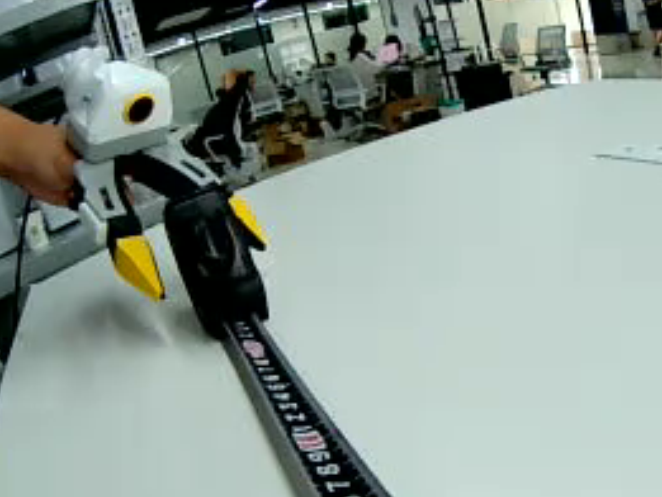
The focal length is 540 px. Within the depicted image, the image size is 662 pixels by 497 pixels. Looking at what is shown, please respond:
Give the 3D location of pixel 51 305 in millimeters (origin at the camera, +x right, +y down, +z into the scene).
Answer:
(-314, 56, 543)

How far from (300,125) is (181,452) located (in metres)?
5.71

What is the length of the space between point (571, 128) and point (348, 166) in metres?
0.30

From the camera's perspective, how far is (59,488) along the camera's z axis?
8.82 inches

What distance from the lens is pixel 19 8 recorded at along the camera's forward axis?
0.93 meters

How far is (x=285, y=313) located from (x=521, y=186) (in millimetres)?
250

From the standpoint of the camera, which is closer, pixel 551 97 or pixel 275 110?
pixel 551 97

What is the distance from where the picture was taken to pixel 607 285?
259 mm

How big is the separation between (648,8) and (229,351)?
21.588 feet

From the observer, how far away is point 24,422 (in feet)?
0.98

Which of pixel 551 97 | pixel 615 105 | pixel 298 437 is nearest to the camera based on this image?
pixel 298 437

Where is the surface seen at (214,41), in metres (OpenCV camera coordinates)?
(-1.357, -2.368, 5.729)

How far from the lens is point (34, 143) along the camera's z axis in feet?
1.28

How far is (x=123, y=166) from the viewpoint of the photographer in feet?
1.33

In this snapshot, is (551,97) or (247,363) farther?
(551,97)

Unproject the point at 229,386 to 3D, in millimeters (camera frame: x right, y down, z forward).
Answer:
(-55, 72, 275)

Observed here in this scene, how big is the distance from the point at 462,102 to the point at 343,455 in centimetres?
509.1

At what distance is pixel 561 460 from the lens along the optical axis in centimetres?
16.1

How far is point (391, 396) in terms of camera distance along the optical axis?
0.23m

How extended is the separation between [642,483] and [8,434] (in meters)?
0.35

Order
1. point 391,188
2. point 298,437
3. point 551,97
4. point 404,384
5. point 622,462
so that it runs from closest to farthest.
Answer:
point 622,462 → point 298,437 → point 404,384 → point 391,188 → point 551,97

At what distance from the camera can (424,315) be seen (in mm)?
286

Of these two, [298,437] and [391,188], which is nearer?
[298,437]
